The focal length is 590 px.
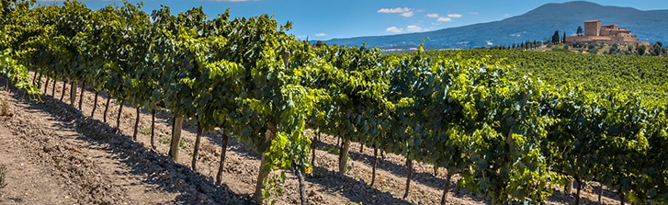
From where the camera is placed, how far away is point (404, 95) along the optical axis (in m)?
13.4

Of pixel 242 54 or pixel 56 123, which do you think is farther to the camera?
pixel 56 123

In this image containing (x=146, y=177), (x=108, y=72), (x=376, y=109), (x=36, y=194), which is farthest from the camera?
(x=108, y=72)

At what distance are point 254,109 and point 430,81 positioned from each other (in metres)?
4.06

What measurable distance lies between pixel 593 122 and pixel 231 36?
8424mm

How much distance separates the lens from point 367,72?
45.0 ft

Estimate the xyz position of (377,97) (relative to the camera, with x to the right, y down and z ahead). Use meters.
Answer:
(0.95, -0.10, 13.14)

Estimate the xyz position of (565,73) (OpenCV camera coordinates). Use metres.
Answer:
(22.58, -2.88, 58.97)

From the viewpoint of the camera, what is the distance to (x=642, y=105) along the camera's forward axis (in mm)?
13699

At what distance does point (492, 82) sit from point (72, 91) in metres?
14.7

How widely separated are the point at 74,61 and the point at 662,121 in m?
16.5

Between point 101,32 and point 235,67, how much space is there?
9.79m

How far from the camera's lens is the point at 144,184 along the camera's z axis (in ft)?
34.9

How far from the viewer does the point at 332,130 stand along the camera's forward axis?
14785 mm

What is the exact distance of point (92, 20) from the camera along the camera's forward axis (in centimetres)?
1882

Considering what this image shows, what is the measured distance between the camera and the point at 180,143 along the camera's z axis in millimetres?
15578

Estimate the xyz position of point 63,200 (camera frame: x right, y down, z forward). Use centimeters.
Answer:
(-431, 157, 911)

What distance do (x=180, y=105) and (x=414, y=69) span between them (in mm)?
5179

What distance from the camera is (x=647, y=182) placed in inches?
511

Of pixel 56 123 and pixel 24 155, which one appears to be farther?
pixel 56 123

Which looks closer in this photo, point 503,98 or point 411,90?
point 503,98

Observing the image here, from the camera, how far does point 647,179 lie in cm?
1288

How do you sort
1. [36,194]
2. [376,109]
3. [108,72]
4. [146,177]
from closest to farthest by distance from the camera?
[36,194] < [146,177] < [376,109] < [108,72]
